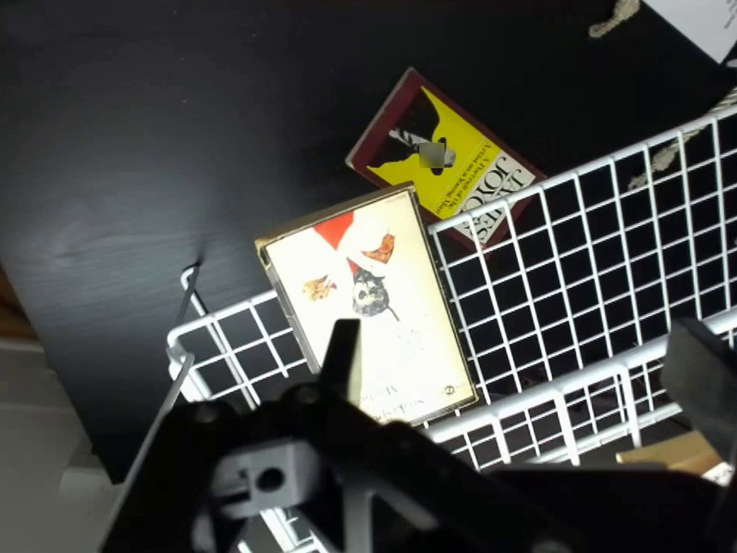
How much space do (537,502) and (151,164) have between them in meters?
0.509

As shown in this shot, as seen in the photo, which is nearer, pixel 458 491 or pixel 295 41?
pixel 458 491

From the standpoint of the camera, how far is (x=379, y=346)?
1.287ft

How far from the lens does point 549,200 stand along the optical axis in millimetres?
589

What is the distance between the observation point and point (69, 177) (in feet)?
1.707

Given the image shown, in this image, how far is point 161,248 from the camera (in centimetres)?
55.5

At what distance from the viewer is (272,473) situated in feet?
0.379

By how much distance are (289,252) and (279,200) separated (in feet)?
0.671

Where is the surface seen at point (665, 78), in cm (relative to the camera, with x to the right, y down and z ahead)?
(30.4, -20.2, 55.6)

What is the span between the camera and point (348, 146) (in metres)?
0.540

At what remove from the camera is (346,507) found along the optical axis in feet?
0.319

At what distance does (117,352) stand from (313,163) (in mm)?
279

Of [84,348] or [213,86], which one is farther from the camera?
[84,348]

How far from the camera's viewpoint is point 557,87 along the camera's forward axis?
0.546 m

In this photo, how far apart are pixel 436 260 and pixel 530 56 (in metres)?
0.274

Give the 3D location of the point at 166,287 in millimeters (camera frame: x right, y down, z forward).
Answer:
(-198, 11, 571)

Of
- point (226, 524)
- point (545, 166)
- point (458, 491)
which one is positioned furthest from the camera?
point (545, 166)

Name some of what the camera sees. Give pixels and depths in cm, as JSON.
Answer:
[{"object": "bottom-rack book", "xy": [401, 330], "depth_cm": 38.9}]
